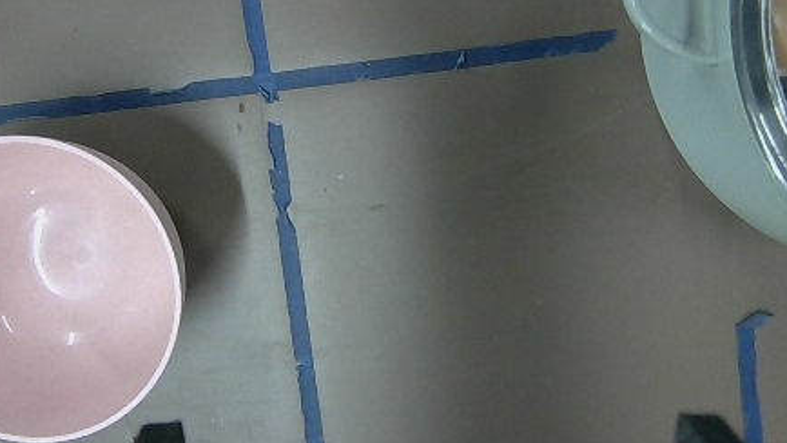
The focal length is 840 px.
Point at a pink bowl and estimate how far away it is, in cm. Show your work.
Pixel: (31, 255)
Edges: (29, 137), (29, 442)
Size in the image = 442 − 137 = 305 px
Physical size ≈ 15.2 cm
Depth = focal length × physical size ÷ size in the image = 840 × 15.2 ÷ 305 = 41.9 cm
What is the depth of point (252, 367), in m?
0.467
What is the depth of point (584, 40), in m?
0.432
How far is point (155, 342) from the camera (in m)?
0.428
